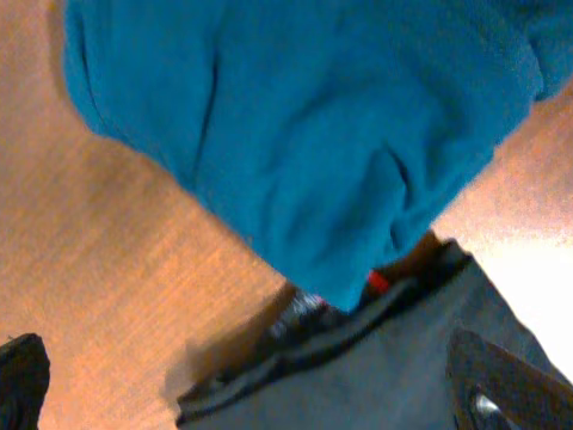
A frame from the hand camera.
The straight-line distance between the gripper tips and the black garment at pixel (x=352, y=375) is 16 cm.
